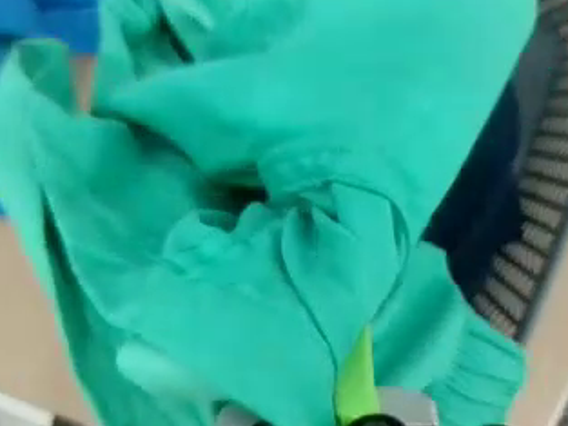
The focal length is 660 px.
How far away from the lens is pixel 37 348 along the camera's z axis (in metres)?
0.573

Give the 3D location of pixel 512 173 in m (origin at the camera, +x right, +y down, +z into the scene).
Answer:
(0.181, -0.032, 0.505)

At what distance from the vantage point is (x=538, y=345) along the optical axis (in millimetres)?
550

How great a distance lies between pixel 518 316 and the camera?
0.443m

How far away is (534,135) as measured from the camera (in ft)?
1.723

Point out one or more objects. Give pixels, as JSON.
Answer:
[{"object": "green cloth", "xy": [293, 200]}]

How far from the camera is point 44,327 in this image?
1.871 feet

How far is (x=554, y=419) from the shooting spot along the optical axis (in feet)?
1.833

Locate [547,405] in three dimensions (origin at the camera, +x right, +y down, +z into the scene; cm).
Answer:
(23.9, 17.8, 55.7)

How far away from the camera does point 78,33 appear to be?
1.602ft

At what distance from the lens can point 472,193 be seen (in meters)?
0.504
